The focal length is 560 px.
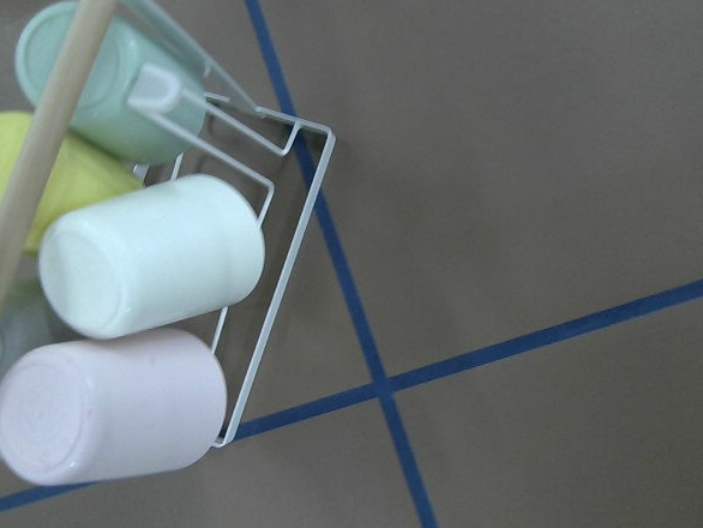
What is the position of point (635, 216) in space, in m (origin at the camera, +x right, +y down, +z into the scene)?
(0.174, -0.029, 0.343)

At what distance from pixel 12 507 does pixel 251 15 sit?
39.9 centimetres

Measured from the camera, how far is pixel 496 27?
372mm

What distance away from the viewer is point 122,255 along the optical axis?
23.0 centimetres

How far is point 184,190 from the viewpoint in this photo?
274 mm

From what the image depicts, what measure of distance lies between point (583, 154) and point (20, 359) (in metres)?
0.33

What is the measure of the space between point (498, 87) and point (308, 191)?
144mm

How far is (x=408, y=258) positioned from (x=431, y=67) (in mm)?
131

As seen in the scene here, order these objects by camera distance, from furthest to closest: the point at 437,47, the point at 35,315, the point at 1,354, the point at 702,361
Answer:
1. the point at 437,47
2. the point at 702,361
3. the point at 35,315
4. the point at 1,354

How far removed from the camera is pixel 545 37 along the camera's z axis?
365 millimetres

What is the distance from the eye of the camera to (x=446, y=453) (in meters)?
0.35

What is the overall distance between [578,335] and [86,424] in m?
0.27

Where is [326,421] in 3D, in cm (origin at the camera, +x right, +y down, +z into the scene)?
(-1.6, 10.4, 36.7)

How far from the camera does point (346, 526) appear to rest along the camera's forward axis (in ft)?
1.17

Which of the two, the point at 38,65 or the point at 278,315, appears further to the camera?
the point at 278,315

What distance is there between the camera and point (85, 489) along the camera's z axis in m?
0.40

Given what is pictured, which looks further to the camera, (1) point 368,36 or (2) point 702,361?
(1) point 368,36

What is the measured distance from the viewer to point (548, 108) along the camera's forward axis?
1.181ft

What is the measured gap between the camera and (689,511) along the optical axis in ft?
1.05

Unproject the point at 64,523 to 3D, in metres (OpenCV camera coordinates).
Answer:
(-0.204, 0.184, 0.395)

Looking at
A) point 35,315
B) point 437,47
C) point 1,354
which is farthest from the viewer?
point 437,47

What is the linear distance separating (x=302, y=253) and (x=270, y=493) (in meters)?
0.16

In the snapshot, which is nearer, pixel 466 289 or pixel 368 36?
pixel 466 289
